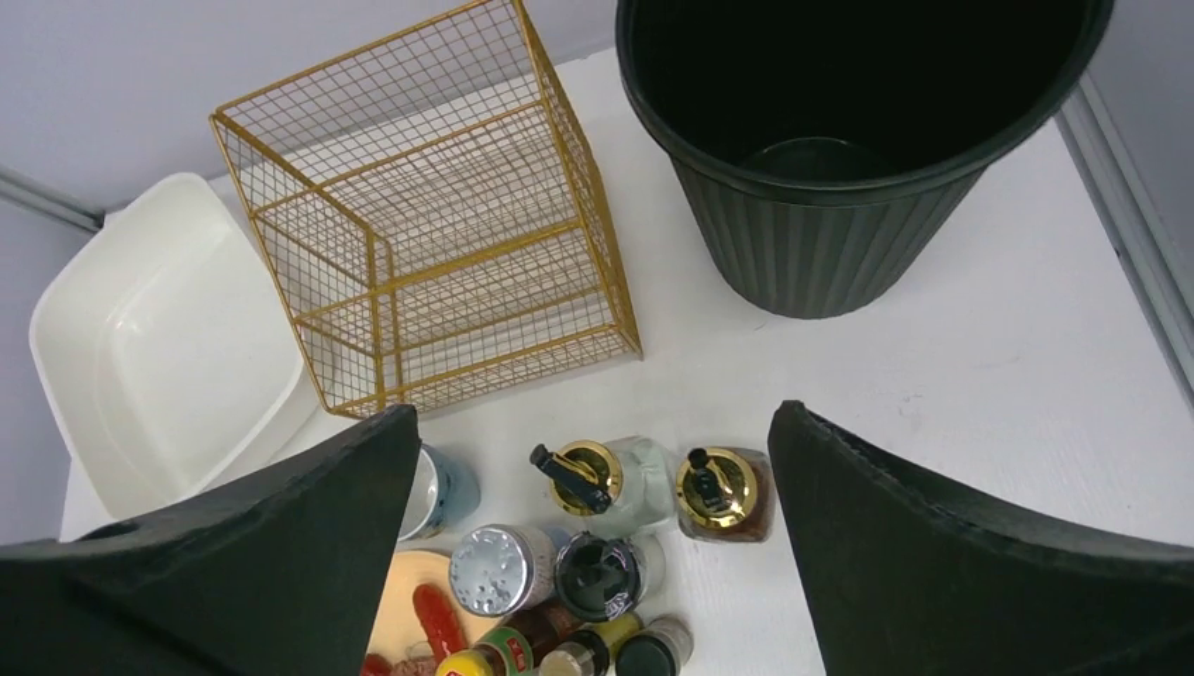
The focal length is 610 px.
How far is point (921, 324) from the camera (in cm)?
51.0
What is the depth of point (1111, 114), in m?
0.524
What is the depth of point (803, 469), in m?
0.127
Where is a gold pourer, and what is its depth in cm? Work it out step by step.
Position in the image: (714, 479)
Edge pixels: (676, 488), (758, 488)
Span in the image = 758 - 676 = 82 px
Actual span ≈ 3.6 cm
Depth = focal length × actual span / span in the image = 610 × 3.6 / 82 = 26.8 cm
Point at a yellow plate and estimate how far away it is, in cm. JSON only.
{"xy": [416, 566], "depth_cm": 55.6}
